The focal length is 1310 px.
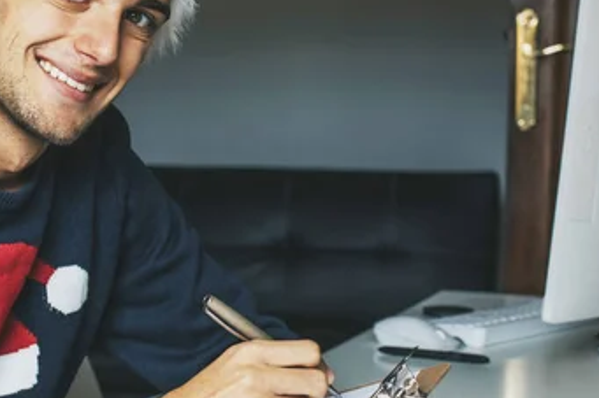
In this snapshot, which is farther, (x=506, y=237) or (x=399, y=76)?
(x=399, y=76)

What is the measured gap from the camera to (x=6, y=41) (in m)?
1.27

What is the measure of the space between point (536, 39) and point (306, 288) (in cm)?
106

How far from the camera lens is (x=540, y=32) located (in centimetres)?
285

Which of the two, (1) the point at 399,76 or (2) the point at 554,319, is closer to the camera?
(2) the point at 554,319

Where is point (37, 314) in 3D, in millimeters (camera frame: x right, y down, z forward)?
(-280, 124, 1393)

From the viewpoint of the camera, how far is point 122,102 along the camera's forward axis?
452 centimetres

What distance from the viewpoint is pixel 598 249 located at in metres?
1.47

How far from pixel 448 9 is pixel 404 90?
0.95 feet

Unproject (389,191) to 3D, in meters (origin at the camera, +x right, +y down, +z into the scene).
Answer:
(0.26, -0.02, 3.87)

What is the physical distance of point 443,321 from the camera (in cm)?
197

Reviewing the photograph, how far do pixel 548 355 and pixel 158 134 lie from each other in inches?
110

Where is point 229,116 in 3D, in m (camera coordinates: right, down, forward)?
(-0.24, -0.28, 4.43)

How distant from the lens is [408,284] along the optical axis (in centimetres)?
364

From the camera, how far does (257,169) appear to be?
4.03 meters

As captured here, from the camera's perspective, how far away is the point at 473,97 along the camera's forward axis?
13.7 ft

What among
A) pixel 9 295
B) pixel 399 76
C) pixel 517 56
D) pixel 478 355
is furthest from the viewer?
pixel 399 76

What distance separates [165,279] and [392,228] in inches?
89.4

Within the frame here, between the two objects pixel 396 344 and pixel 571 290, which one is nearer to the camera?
pixel 571 290

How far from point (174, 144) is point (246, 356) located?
3369 mm

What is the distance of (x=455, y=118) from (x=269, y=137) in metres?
0.63

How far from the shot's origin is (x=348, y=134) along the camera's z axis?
431 centimetres

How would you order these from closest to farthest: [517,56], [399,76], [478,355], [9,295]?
[9,295], [478,355], [517,56], [399,76]
